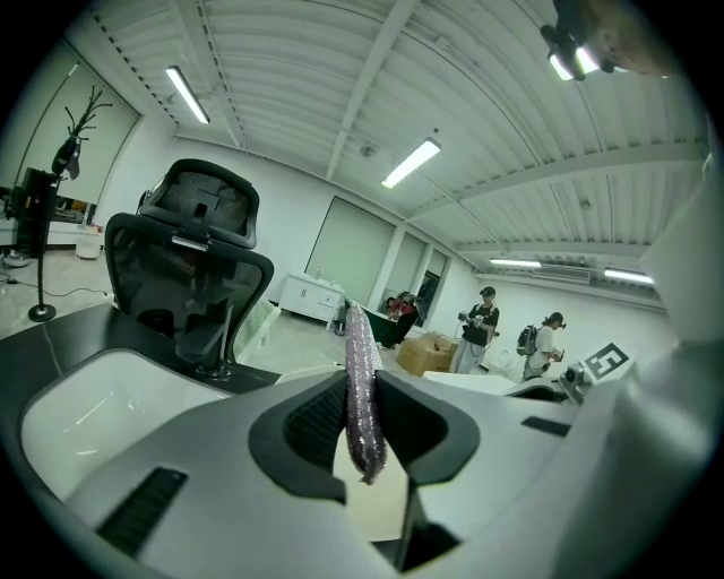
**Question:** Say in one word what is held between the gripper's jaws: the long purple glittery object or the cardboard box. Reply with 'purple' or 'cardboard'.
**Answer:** purple

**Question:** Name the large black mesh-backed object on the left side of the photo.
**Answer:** an office chair

**Question:** Given the spot at (363, 396) and the point at (442, 234), return the one closer to the camera. Answer in a sentence.
**Answer:** Comparing how far the spot at (363, 396) and the point at (442, 234) are from the camera, the nearer is the spot at (363, 396).

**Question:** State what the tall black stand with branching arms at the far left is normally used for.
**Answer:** It is used for hanging coats, hats and bags.

**Question:** What depth would a depth sensor at the camera report for the point at (352, 143)? Answer in a sentence.
**Answer:** The point at (352, 143) is at a depth of 2.03 metres.

